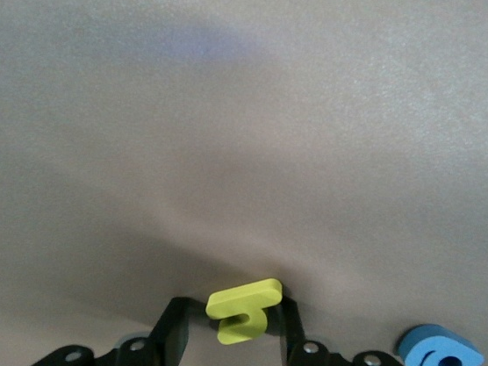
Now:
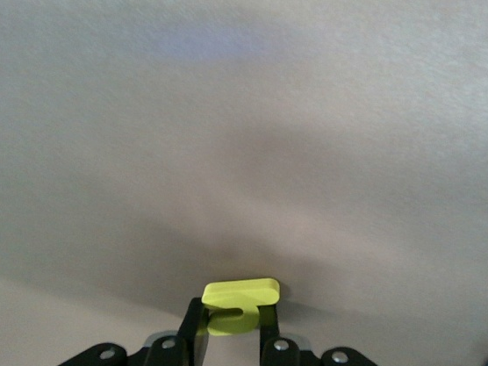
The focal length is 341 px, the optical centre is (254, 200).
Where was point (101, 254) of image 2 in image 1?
out of view
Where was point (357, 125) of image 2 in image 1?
[268, 90]
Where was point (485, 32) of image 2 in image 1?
[385, 4]
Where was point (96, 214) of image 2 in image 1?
out of view
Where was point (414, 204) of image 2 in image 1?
[326, 176]
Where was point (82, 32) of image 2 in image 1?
out of view
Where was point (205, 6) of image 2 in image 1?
out of view
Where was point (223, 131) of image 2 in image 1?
[131, 90]
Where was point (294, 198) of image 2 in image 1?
[206, 166]
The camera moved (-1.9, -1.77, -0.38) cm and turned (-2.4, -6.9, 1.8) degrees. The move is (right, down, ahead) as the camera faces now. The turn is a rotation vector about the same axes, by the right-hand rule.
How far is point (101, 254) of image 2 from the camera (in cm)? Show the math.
In image 1: out of view, so can't triangulate
Estimated depth ≈ 15.7 cm
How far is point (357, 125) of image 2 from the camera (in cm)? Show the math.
In image 1: (268, 90)
Lens distortion: small
With the camera's turn undone = (268, 90) rotated by (2.4, 6.9, -1.8) degrees = (306, 72)
Disparity in y = 72 − 125 = -53 px
Pixels from centre = 72 − 200 = -128 px
Depth = (focal length × move down − pixels from centre × move ahead) / disparity = (341 × (-1.77) − (-128) × (-0.38)) / (-53) = (-603.57 − 48.64) / (-53) = -652.21 / (-53) = 12.3 cm
